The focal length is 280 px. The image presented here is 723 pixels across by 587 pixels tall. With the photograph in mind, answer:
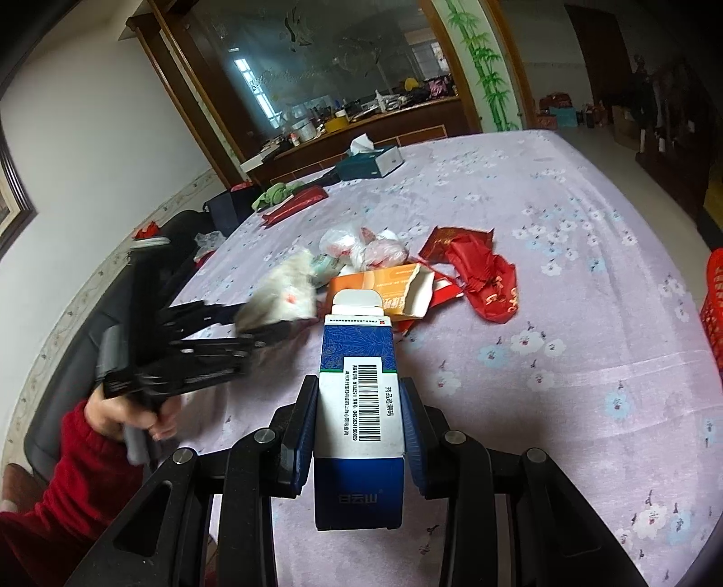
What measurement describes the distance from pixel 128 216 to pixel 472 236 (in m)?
1.82

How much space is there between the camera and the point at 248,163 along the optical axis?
1.31 metres

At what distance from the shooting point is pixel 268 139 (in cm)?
139.4

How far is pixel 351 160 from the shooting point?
1.956 feet

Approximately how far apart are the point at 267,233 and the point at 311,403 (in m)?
0.57

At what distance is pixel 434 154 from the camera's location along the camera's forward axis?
573 millimetres

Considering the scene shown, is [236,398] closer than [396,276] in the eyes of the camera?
No

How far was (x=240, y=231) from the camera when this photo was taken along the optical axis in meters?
0.72

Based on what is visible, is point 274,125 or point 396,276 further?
point 274,125

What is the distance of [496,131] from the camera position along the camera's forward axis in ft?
3.11

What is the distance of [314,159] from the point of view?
1193 millimetres

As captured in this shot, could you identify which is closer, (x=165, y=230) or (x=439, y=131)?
(x=439, y=131)

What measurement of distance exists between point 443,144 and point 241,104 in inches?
55.43

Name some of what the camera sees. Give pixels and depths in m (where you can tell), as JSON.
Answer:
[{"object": "green cloth", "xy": [271, 197], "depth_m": 0.736}, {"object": "orange box", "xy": [384, 289]}, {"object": "teal tissue box", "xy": [371, 160], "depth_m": 0.546}, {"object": "dark sofa", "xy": [72, 370]}, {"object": "red pouch", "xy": [298, 203], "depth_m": 0.617}]

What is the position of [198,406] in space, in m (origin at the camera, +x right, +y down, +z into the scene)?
(-0.190, 0.114, 0.282)

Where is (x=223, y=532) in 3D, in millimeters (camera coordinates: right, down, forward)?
(-30, 49, 42)

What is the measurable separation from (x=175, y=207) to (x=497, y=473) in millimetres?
1994

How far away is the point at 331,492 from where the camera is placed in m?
0.09
